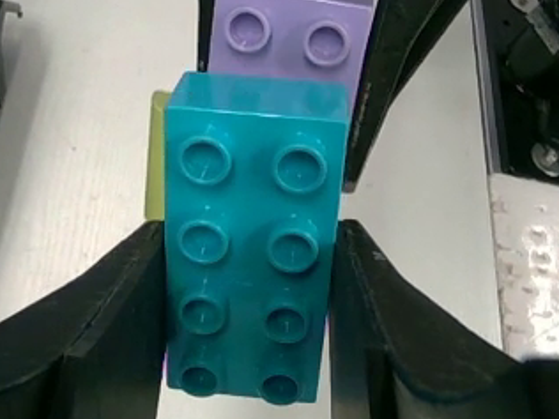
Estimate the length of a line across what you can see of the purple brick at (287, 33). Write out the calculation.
Physical size ≈ 3.1 cm
Edges: (214, 18), (365, 50)
Size in pixels = √((365 - 214)² + (50 - 18)²) = 154 px
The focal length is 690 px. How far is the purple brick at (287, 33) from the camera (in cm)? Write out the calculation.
Distance = focal length · physical size / size in pixels = 690 · 3.1 / 154 = 13.9 cm
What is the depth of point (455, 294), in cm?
44.8
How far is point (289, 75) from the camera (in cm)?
14.1
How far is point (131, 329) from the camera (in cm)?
10.6
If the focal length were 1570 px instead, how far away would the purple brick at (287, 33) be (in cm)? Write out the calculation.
Distance = focal length · physical size / size in pixels = 1570 · 3.1 / 154 = 31.6 cm
